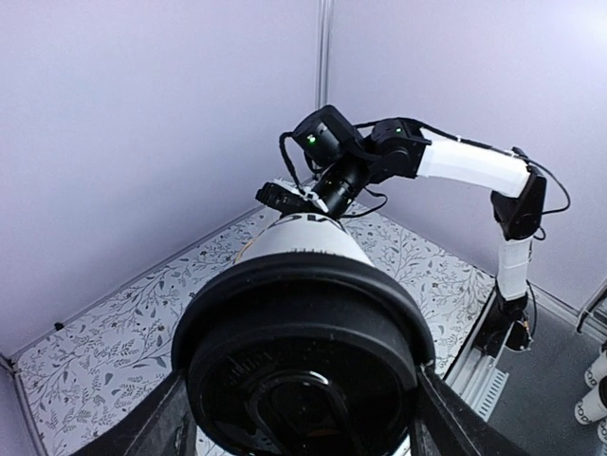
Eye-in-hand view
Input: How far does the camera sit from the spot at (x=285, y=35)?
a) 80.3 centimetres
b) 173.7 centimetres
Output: a
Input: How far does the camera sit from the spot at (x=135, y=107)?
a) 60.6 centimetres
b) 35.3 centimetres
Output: a
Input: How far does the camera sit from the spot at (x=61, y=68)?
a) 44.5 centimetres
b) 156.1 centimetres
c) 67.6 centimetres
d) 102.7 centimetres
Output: a
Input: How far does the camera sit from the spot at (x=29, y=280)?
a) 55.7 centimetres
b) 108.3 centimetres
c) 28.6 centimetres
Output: a
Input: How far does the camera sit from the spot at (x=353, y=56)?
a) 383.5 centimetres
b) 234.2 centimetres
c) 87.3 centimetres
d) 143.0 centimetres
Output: c
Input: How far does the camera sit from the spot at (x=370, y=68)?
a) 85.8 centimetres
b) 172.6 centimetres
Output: a
